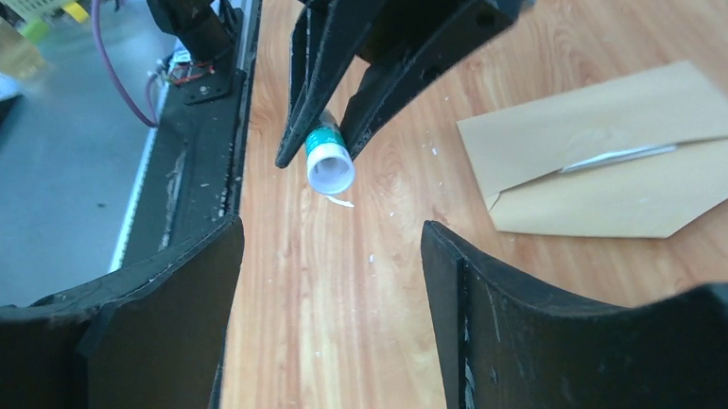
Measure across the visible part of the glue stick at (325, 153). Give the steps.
Physical size ≈ 1.7 cm
Edge pixels: (306, 162), (345, 146)
Apparent size = sqrt((345 - 306)^2 + (162 - 146)^2) = 42 px
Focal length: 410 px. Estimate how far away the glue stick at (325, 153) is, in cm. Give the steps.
Distance from the camera = focal length * physical size / apparent size = 410 * 1.7 / 42 = 16.6 cm
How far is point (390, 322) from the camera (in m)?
0.326
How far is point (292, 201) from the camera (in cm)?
42.0
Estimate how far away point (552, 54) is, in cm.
42.8
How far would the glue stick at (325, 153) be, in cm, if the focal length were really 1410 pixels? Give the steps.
Distance from the camera = focal length * physical size / apparent size = 1410 * 1.7 / 42 = 57.1 cm
